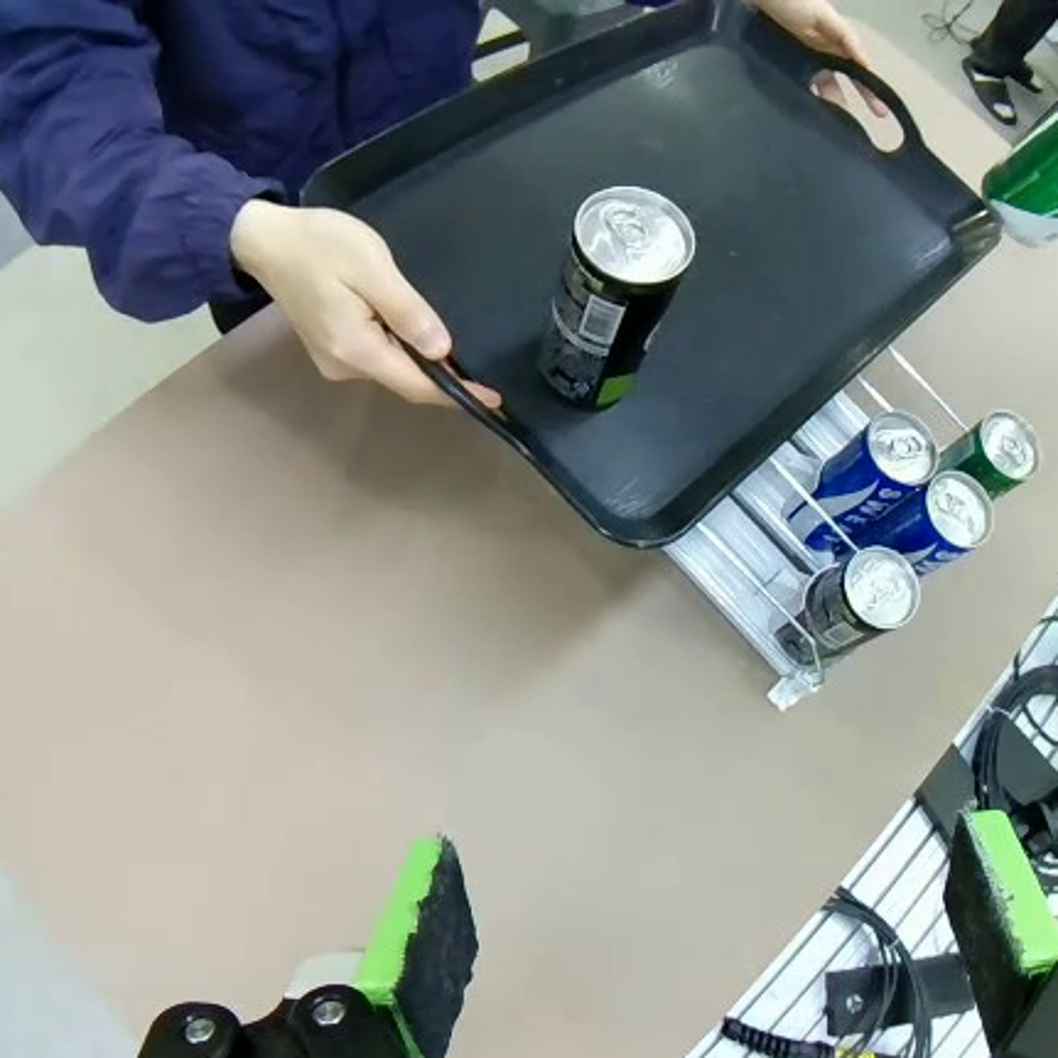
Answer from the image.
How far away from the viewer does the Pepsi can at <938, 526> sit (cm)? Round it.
53 cm from the camera.
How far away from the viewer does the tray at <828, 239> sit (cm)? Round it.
55 cm from the camera.
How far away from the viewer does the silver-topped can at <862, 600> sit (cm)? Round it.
52 cm from the camera.
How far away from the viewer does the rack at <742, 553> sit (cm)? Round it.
64 cm from the camera.
